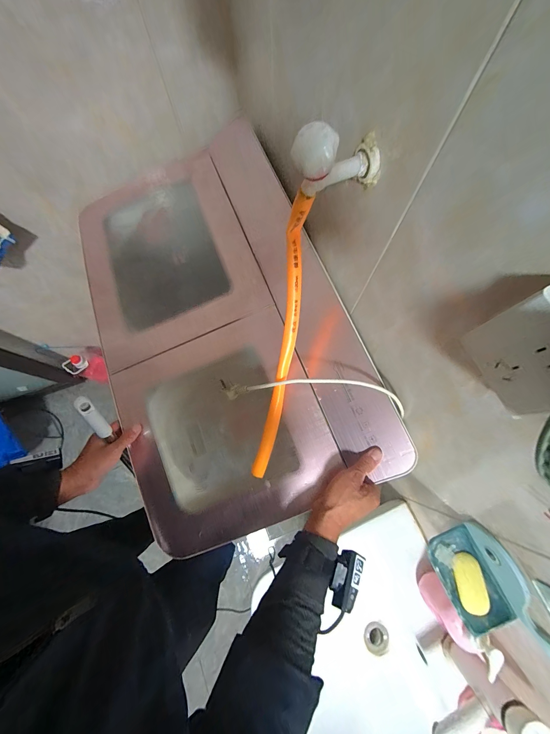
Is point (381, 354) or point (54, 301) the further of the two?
point (54, 301)

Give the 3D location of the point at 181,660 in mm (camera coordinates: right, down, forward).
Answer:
(-195, 610, 558)

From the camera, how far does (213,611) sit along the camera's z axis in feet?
2.115

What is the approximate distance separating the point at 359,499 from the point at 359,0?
564 mm

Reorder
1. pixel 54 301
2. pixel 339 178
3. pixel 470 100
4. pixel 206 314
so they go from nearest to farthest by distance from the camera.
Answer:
pixel 470 100
pixel 339 178
pixel 206 314
pixel 54 301

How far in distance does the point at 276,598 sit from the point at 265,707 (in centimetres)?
9.8

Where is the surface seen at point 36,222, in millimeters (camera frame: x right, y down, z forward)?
(-692, -419, 777)

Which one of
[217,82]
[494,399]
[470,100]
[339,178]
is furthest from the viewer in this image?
[217,82]

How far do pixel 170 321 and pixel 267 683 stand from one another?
1.888ft

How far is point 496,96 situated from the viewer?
183mm

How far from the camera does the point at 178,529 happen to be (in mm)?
497

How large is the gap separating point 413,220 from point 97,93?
769mm

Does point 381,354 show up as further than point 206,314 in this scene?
No

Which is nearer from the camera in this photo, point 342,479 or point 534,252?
point 534,252

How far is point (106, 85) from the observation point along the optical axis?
0.594m

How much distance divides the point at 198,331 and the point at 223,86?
0.672 m

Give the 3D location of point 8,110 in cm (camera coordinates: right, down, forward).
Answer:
(-55.0, -52.8, 55.2)

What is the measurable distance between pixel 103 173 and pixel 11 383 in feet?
4.180

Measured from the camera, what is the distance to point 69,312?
3.726 ft

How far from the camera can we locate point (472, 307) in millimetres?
259

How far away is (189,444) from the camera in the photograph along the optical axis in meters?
0.561

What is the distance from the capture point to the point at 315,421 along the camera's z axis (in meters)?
0.494

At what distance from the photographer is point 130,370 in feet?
1.898
